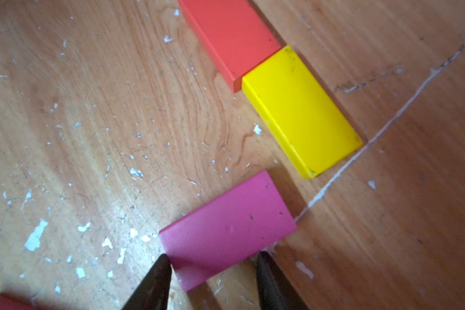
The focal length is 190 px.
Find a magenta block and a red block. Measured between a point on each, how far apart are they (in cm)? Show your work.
Magenta block: pixel (227, 228), depth ≈ 8.9 cm
Red block: pixel (227, 33), depth ≈ 10.5 cm
Gap in the image plane ≈ 9.6 cm
Depth gap = 10.5 - 8.9 = 1.6 cm
Total distance = sqrt(gap in the image plane^2 + depth gap^2) = sqrt(9.6^2 + 1.6^2) = 9.7 cm
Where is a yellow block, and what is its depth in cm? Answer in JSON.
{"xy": [297, 109], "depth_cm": 9.4}
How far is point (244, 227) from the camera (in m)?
0.088
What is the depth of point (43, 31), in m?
0.144
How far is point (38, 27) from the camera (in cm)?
14.5
